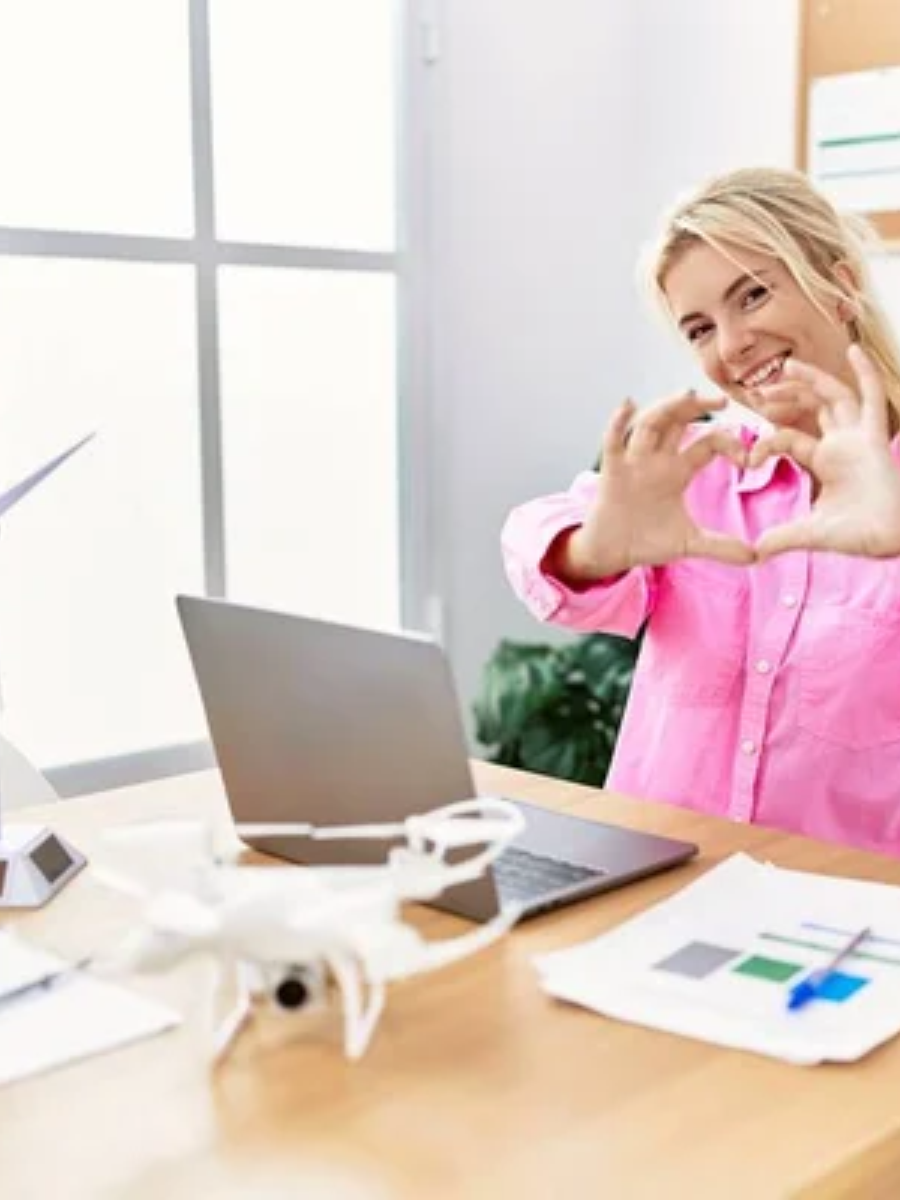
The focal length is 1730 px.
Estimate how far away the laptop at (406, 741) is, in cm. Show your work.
Opposite edges: (199, 695), (695, 856)
Actual span across the line of sight ≈ 34.5 cm
Span in pixels = √((695 - 199)² + (856 - 695)²) = 521 px
Distance from the camera = focal length · actual span / span in pixels = 1730 · 34.5 / 521 = 114.6 cm
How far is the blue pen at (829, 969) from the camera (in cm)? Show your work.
Opposite edges: (786, 1006), (870, 935)
Actual span across the line of sight ≈ 6.5 cm
Span in pixels = √((870 - 786)² + (1006 - 935)²) = 110 px
Distance from the camera = focal length · actual span / span in pixels = 1730 · 6.5 / 110 = 102.2 cm
